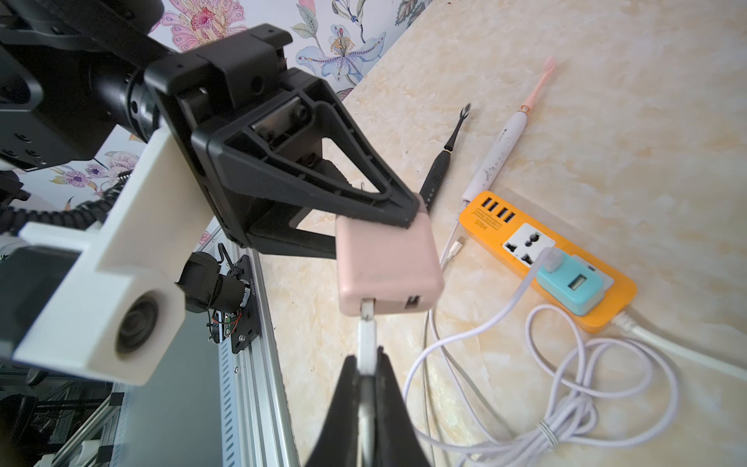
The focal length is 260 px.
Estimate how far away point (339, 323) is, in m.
0.39
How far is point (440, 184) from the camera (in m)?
0.37
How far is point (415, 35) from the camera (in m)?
0.59
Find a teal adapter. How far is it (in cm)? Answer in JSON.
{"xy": [566, 278], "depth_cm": 19.6}
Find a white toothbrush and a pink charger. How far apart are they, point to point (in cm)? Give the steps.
White toothbrush: pixel (494, 161), depth ~ 32.8 cm
Pink charger: pixel (387, 258), depth ~ 9.9 cm
Offset across the image ~ 17.6 cm
Depth offset = 32.8 - 9.9 = 22.9 cm
Straight-line distance = sqrt(offset across the image**2 + depth offset**2) = sqrt(17.6**2 + 22.9**2) = 28.9 cm
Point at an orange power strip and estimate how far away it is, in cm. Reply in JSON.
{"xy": [504, 229], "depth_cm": 27.9}
